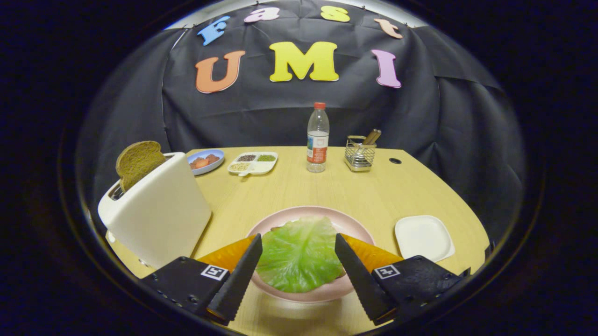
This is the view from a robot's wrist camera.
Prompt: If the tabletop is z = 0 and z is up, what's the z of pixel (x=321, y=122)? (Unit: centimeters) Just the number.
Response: 17.8

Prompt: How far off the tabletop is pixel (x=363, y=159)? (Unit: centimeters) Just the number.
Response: 5.2

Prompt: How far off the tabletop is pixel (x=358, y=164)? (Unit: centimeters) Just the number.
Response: 3.2

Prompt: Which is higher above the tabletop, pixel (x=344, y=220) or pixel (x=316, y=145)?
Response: pixel (x=316, y=145)

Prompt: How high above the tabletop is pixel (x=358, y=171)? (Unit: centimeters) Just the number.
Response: 0.0

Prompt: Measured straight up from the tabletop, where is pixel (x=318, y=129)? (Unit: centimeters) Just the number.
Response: 15.5

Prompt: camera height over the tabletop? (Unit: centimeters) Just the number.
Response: 24.0

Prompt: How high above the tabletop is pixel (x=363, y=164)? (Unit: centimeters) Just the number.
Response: 3.4

